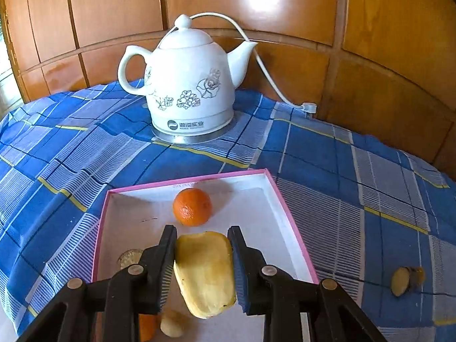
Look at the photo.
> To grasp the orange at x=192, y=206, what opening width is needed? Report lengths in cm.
4 cm
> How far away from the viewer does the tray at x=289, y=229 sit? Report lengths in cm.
18 cm
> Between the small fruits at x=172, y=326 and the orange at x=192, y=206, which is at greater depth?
the orange
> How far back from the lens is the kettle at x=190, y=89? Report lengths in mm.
262 mm
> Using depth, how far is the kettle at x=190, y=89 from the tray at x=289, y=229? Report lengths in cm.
21 cm
